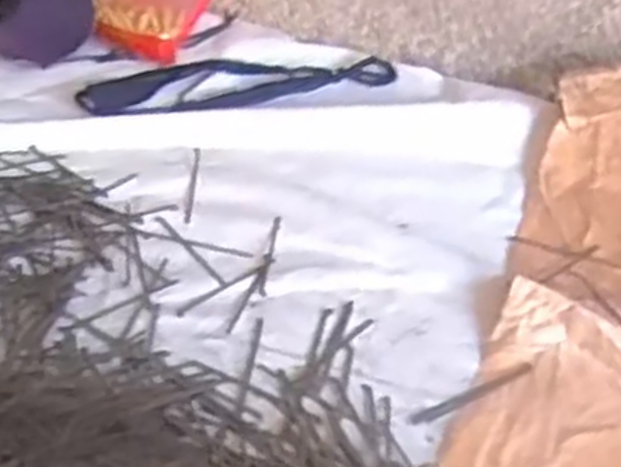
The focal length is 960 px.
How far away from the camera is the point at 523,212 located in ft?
3.143

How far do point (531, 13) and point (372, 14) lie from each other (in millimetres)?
183

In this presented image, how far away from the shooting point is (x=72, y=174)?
908 mm

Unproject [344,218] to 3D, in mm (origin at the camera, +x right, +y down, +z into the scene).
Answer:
(31, -14, 897)

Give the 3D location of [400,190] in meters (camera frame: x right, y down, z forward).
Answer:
(0.089, -0.043, 0.972)

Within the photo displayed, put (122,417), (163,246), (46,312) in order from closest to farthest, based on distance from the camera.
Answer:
(122,417)
(46,312)
(163,246)

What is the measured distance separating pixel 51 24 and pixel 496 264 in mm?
605

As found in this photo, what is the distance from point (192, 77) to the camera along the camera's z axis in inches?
41.99

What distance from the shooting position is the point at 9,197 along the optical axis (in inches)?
34.09

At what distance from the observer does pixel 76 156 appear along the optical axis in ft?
3.071

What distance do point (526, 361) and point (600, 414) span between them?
7.0cm

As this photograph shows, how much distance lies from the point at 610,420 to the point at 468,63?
54.2 cm

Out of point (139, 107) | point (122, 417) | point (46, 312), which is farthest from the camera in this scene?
point (139, 107)

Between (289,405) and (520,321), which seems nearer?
(289,405)

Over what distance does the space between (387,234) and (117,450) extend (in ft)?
1.180

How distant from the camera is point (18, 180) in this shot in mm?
889

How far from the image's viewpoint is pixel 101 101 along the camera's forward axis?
3.281 ft

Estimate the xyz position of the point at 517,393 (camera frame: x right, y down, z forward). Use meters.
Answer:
(0.161, 0.125, 0.755)

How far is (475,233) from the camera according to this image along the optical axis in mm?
923

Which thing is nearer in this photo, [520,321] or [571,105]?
[520,321]

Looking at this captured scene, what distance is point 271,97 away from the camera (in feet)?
3.478

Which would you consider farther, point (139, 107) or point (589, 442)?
point (139, 107)
